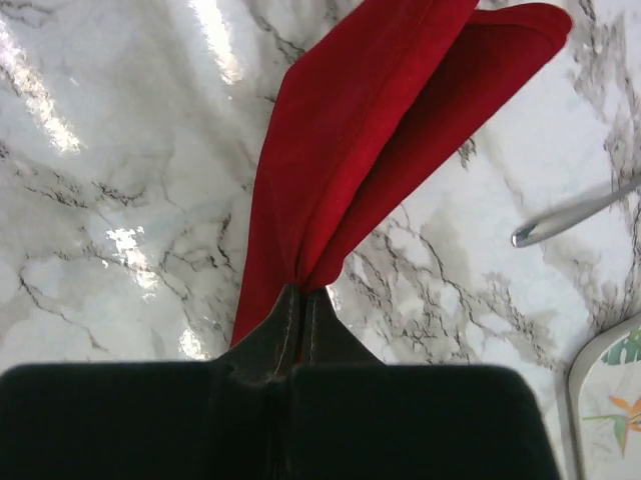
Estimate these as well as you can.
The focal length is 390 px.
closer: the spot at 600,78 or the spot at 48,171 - The spot at 48,171
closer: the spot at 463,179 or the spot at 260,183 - The spot at 260,183
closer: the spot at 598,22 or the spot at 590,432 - The spot at 598,22
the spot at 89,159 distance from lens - 170 millimetres
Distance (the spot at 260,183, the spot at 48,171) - 91 millimetres
